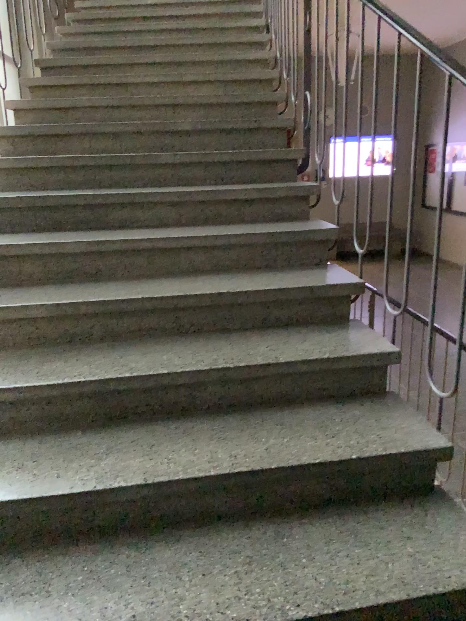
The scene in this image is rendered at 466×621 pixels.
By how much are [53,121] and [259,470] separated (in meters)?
2.39

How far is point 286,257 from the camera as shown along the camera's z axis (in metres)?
2.10

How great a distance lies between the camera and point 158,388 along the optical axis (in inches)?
61.0

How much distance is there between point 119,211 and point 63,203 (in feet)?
0.82

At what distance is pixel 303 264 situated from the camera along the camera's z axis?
212cm

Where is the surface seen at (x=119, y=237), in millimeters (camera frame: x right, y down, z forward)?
(-463, -270, 2104)

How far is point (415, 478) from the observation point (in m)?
1.41

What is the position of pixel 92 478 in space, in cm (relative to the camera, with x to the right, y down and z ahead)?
(-35, 43, 127)

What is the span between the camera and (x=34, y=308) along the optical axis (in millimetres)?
1742

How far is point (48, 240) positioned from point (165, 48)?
7.07 feet

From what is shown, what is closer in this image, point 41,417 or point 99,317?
point 41,417

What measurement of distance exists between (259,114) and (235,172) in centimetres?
49

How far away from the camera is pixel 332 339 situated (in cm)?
174

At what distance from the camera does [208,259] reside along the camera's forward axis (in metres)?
2.06

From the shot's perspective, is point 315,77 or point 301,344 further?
point 315,77

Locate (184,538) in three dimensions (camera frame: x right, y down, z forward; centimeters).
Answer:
(-12, 58, 127)

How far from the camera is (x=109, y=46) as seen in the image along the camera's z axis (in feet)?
12.1

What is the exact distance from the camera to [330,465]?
1.36 metres

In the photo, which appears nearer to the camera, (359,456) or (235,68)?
(359,456)

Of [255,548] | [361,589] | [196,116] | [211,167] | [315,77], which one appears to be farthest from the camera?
[196,116]

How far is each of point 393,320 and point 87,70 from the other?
263 centimetres

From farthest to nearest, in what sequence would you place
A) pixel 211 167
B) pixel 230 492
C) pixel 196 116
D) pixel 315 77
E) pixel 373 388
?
pixel 196 116, pixel 211 167, pixel 315 77, pixel 373 388, pixel 230 492

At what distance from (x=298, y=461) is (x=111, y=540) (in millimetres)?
510
